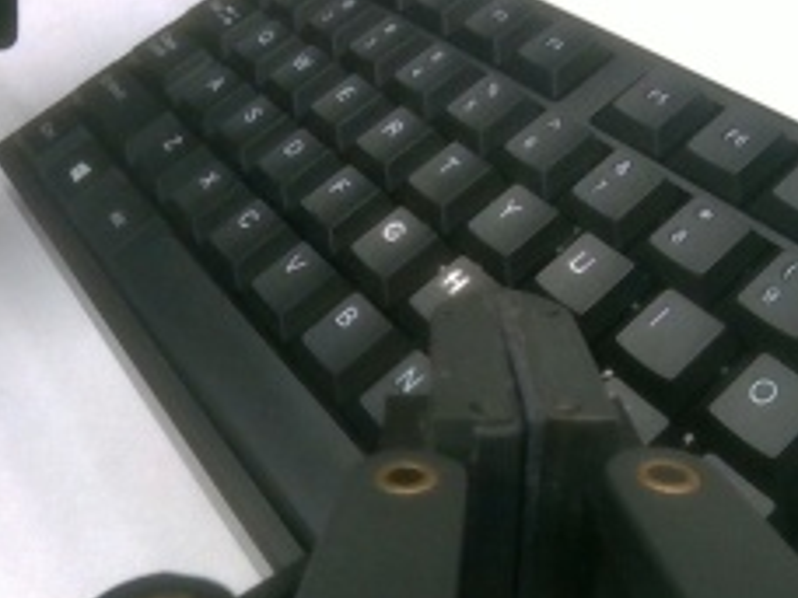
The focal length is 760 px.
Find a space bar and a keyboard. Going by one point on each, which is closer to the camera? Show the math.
Space bar: at (285, 435), depth ~ 13.4 cm
Keyboard: at (379, 145), depth ~ 16.7 cm
Depths: 13.4 < 16.7
Answer: space bar
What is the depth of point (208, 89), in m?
0.194
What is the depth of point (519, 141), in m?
0.157
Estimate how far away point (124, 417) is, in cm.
16.6
